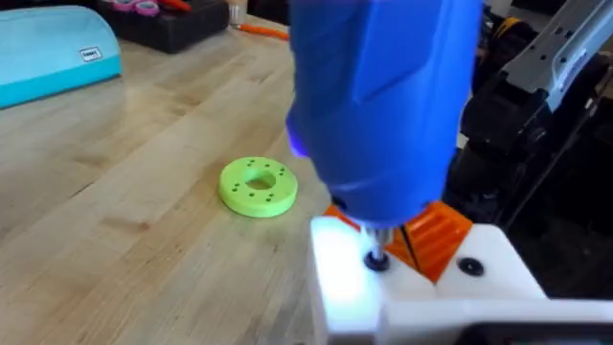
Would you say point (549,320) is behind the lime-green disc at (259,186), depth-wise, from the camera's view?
No
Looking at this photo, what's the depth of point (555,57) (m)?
It's 0.367 m away.
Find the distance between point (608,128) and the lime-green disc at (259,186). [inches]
~67.8 in
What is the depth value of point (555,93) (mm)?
It's about 372 mm away.
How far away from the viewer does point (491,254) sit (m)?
I'd say 0.098 m.
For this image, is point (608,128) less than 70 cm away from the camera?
No
